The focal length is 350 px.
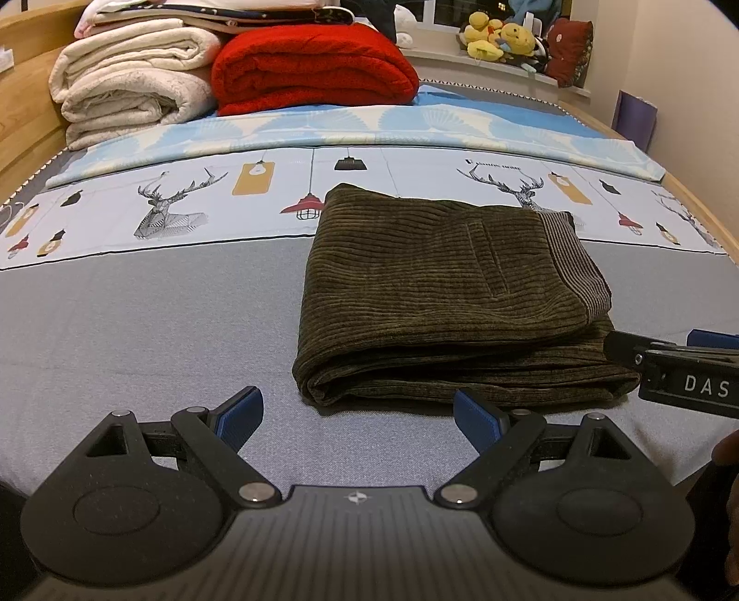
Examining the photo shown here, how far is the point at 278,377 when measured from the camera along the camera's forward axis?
28.1 centimetres

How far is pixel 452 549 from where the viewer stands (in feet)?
0.146

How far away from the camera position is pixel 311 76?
751 millimetres

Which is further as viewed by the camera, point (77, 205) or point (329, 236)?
point (77, 205)

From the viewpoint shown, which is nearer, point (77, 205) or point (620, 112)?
point (77, 205)

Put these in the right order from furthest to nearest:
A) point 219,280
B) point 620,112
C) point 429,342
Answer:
point 620,112
point 219,280
point 429,342

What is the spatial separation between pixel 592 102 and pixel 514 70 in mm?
441

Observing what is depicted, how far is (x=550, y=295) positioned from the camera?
277 millimetres

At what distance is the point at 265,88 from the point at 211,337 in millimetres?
776

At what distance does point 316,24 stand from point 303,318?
0.920 meters

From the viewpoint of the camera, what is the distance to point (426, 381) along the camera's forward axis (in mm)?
246

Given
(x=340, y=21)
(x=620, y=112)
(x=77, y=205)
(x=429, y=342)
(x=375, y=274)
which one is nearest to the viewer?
(x=429, y=342)

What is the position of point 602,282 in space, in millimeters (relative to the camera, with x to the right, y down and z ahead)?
(231, -25, 269)

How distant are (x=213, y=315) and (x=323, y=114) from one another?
666 millimetres

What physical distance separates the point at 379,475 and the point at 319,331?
0.113 m

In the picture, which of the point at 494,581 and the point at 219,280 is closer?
the point at 494,581

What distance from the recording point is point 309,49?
0.676m

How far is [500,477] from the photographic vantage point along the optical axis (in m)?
0.063

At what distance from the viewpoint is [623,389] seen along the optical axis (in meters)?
0.240

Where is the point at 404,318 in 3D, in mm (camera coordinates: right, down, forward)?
(32, 8, 247)

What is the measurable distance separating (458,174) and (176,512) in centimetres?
62.8

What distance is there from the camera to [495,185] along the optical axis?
0.548 metres

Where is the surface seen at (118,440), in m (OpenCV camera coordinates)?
(-0.069, 0.038, 0.075)
